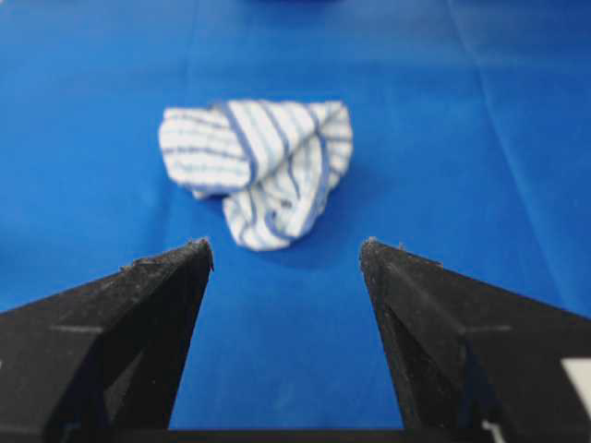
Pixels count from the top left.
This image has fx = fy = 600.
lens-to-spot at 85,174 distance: 47 centimetres
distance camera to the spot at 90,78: 56 centimetres
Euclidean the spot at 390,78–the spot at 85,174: 30 centimetres
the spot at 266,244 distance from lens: 41 centimetres
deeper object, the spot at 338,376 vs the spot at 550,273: the spot at 550,273
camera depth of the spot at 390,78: 58 centimetres
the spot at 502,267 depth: 42 centimetres
